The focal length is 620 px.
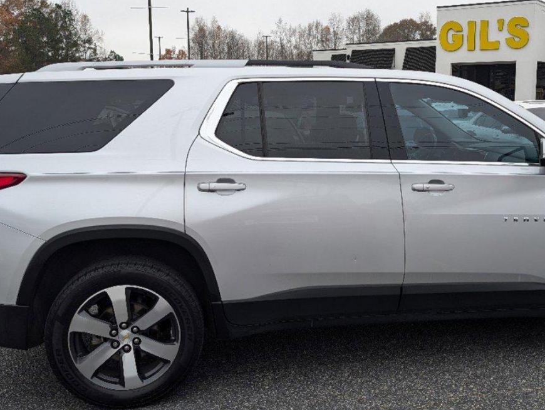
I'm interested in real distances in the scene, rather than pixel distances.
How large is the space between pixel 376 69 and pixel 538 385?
201 centimetres

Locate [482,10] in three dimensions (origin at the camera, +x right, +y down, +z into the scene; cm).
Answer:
(1126, -1045, 3210)

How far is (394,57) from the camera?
40423 mm

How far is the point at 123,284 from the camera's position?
320cm

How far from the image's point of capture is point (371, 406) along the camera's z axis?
321cm

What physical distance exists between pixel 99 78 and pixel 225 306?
1.40 m

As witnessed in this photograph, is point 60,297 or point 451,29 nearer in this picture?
point 60,297

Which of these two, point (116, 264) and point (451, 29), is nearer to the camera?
point (116, 264)

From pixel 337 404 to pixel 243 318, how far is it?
0.66 metres

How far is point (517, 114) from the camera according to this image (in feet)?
11.5

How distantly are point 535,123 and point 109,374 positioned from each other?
8.99 feet

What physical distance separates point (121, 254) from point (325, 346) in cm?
147

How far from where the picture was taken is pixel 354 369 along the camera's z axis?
365cm

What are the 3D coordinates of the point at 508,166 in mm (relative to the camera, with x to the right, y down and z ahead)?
(1346, -221, 3423)

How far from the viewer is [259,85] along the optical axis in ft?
11.3

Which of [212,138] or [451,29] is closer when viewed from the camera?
[212,138]

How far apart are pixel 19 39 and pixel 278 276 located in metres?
73.7

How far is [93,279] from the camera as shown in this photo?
10.4 feet

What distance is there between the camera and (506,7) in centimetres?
3130

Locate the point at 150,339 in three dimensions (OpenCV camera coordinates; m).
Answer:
(-0.62, 0.69, 3.26)

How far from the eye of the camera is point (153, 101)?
3368mm
